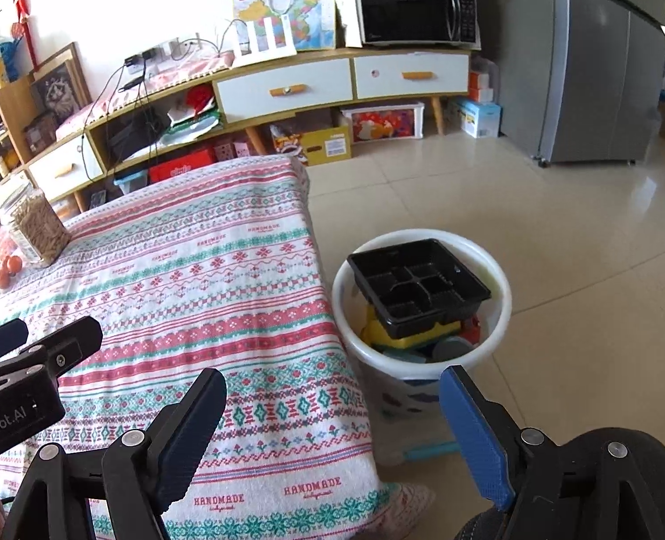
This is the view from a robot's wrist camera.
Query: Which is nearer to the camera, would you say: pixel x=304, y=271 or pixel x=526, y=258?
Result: pixel x=304, y=271
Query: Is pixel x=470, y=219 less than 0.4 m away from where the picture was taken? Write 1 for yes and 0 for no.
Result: 0
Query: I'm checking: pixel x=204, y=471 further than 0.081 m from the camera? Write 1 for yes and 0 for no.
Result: 1
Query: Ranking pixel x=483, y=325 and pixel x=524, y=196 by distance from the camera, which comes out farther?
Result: pixel x=524, y=196
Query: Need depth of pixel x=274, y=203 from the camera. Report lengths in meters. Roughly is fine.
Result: 0.44 m
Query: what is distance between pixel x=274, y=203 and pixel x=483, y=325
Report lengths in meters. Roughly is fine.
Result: 0.33 m
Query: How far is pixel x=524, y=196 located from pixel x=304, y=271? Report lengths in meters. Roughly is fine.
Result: 0.97 m
